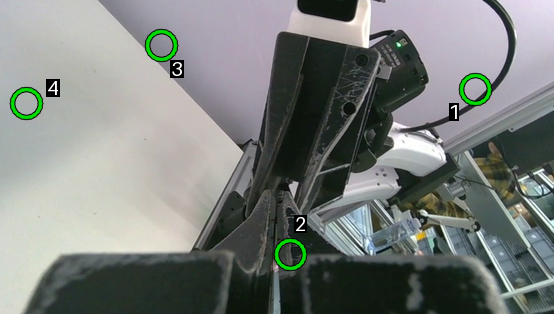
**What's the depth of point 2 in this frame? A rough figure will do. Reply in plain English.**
The range from the camera to point 2 is 8 cm.

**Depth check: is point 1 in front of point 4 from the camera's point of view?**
no

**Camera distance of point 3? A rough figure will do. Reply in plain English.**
Point 3 sits 73 cm from the camera.

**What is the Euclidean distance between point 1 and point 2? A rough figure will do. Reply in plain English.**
Taking depth into account, point 1 and point 2 are 77 cm apart.

